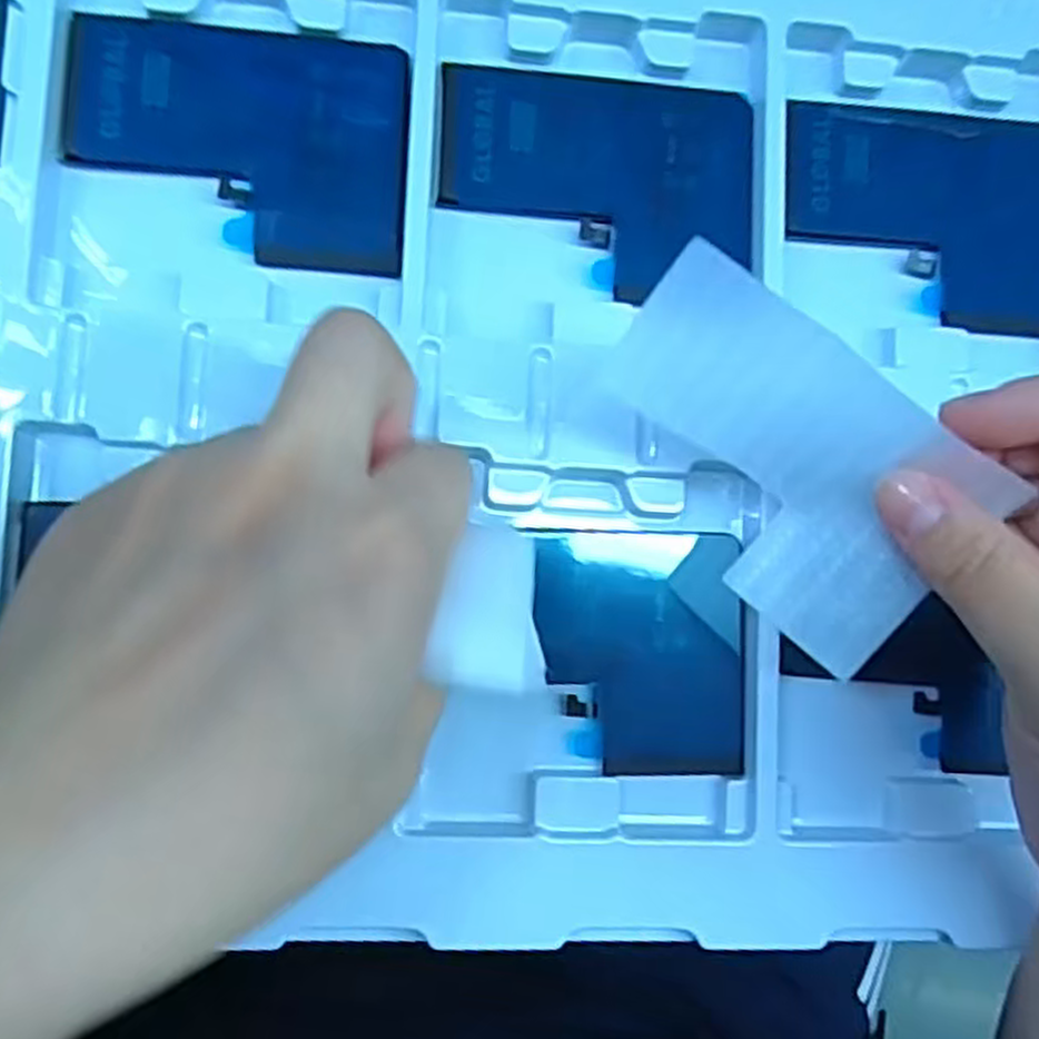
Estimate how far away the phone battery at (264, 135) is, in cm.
24.1
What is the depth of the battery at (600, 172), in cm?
25.3
